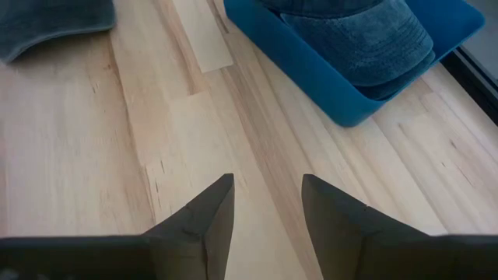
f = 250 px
To center the blue-grey cap at <366, 39> on the gripper's axis, what sideways and vertical motion is required in inches?
Answer:
For the TCP to aim directly at the blue-grey cap at <366, 39>, the required in-plane correction is 4.4 inches to the right and 2.5 inches up.
how much further does the gripper need to advance to be level with the blue-grey cap at <366, 39>
Give it in inches.
Answer:
The approach-axis offset between the TCP and the blue-grey cap at <366, 39> is 7.3 inches.
